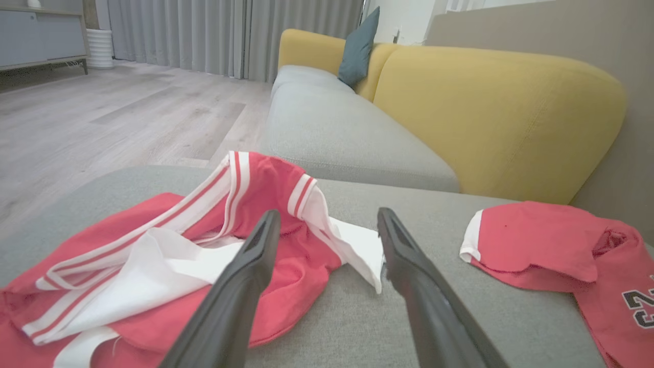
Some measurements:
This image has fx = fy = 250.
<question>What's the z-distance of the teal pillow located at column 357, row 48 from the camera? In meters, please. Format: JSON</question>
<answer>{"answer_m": 1.69}</answer>
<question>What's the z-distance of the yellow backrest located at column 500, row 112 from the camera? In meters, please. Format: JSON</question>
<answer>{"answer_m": 0.64}</answer>
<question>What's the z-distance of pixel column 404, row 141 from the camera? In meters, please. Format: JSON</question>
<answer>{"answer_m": 0.80}</answer>
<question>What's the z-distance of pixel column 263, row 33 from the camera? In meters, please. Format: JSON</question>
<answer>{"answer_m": 3.08}</answer>
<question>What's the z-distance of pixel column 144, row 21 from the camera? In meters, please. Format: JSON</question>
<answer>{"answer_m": 2.82}</answer>
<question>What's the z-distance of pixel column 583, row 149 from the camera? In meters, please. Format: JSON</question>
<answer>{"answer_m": 0.59}</answer>
